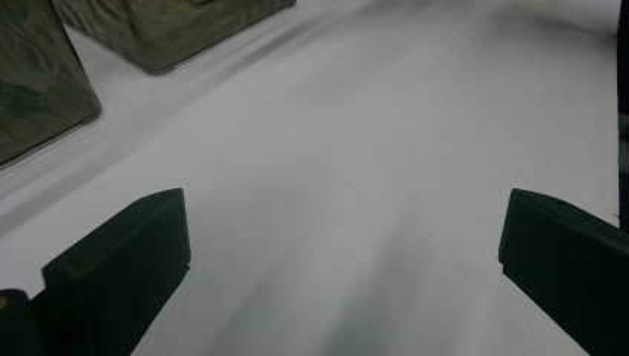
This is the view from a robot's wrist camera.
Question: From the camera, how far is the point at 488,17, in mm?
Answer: 311mm

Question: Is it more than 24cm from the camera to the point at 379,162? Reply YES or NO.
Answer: NO

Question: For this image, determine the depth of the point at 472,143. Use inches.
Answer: 7.7in

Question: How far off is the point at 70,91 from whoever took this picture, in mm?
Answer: 151mm

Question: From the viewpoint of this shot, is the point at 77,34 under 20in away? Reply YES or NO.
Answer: YES

